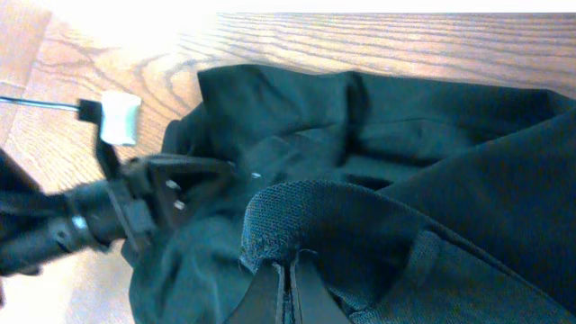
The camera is 24 centimeters above the tabletop.
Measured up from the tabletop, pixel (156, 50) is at 0 centimeters.
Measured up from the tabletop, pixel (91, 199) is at 12 centimeters.
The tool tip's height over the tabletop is 16 centimeters.
